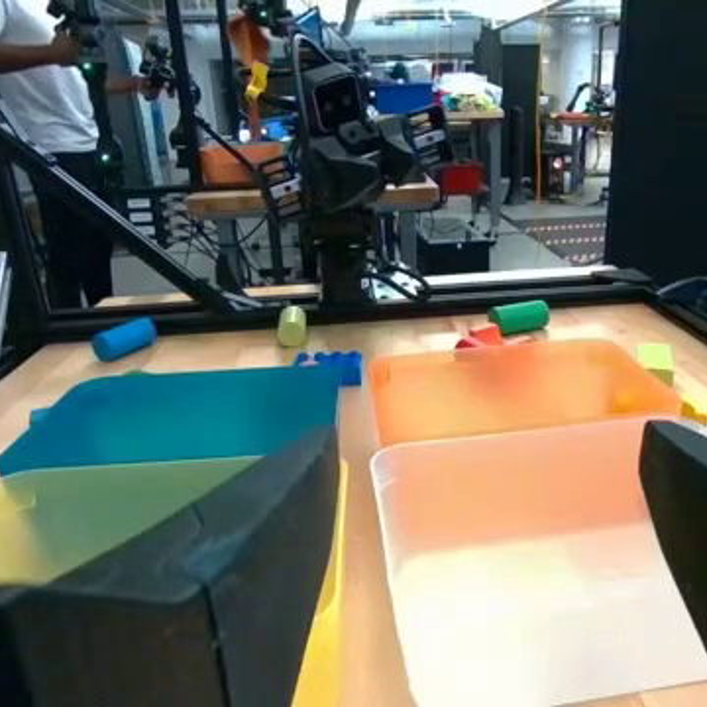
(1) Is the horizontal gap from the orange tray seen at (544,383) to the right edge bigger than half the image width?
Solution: no
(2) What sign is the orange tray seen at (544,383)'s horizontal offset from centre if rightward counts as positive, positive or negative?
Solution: positive
